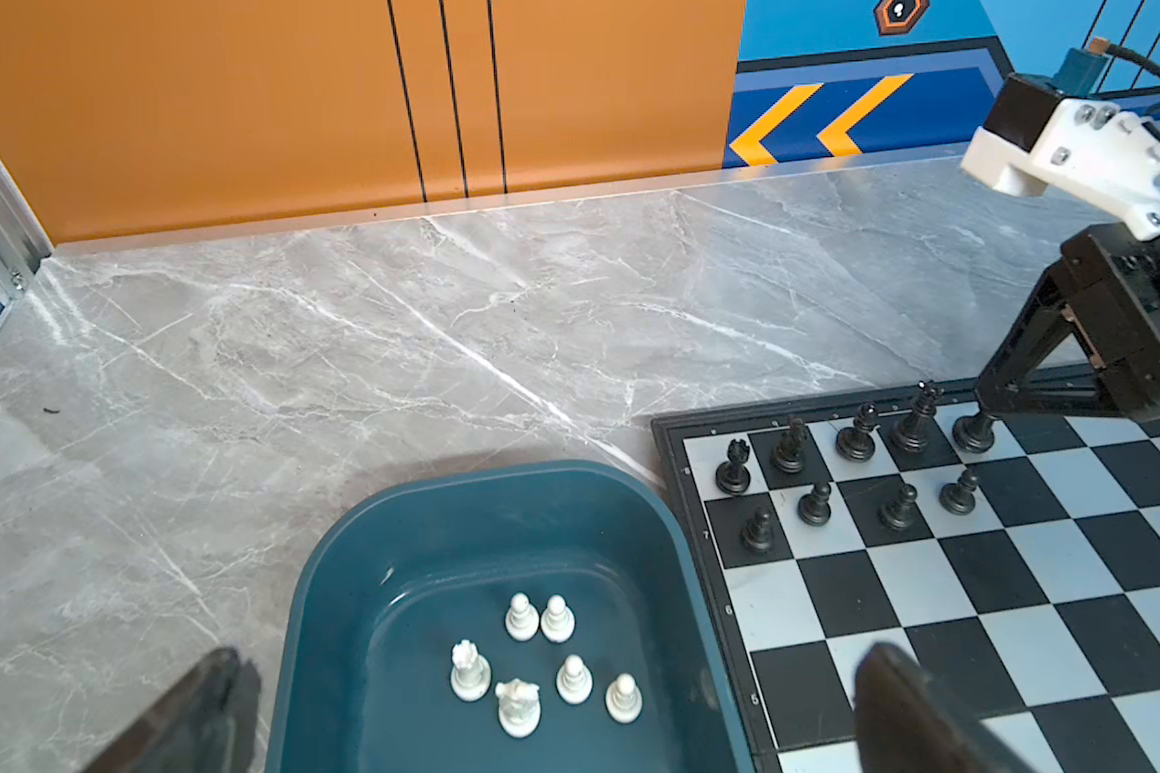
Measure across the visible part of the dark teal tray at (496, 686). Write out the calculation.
True size ≈ 16.7 cm
Edge pixels: (277, 686), (730, 686)
Apparent size = 730 − 277 = 453 px
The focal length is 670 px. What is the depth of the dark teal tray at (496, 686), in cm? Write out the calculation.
Distance from the camera = focal length × true size / apparent size = 670 × 16.7 / 453 = 24.7 cm
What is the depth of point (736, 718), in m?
0.237
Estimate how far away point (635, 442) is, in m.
0.399
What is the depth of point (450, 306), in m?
0.485
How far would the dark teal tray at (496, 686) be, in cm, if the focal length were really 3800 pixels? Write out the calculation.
Distance from the camera = focal length × true size / apparent size = 3800 × 16.7 / 453 = 140.1 cm
